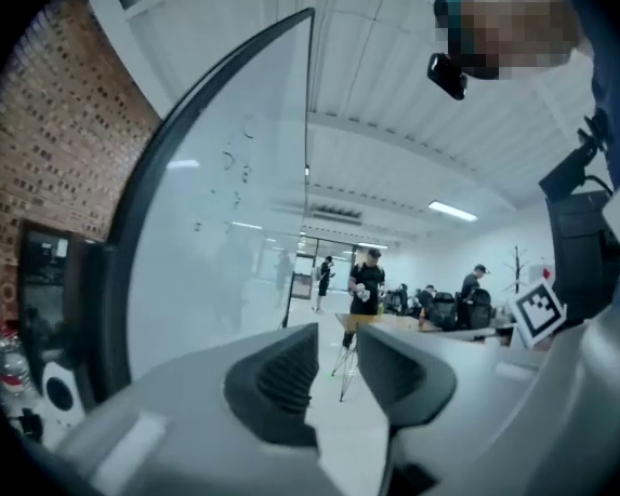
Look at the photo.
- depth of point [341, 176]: 100.2 in
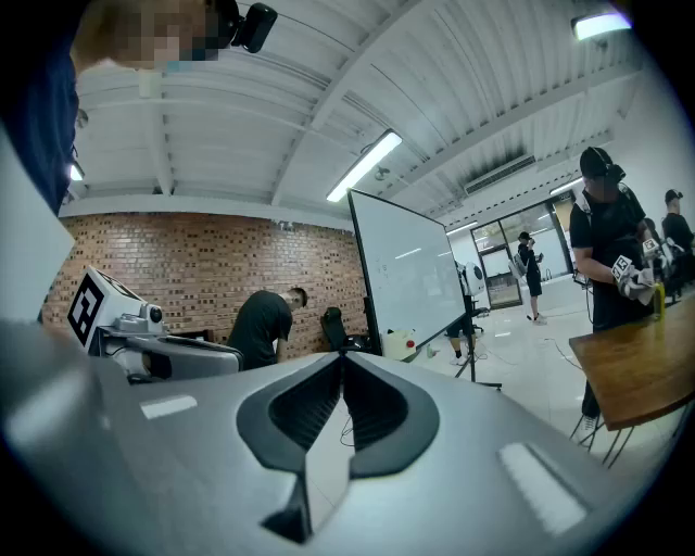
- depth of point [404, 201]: 109.0 in
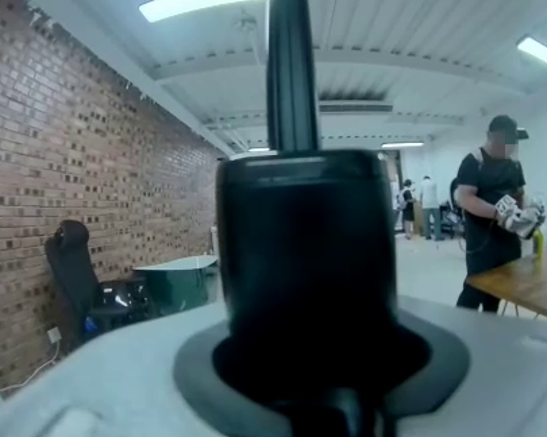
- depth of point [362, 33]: 52.3 in
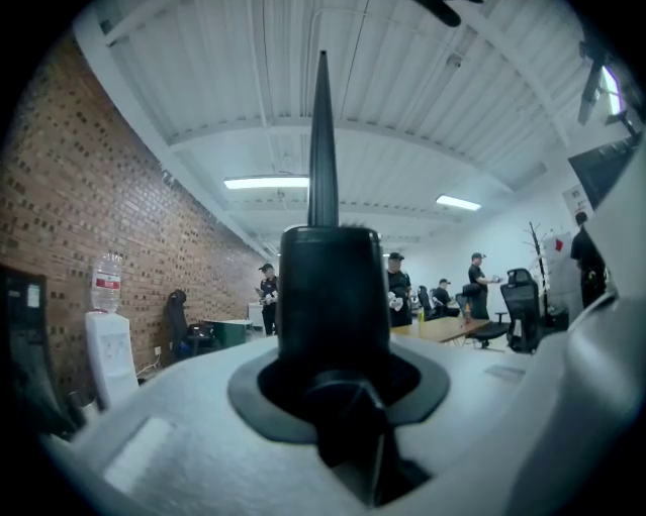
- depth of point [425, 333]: 38.9 in
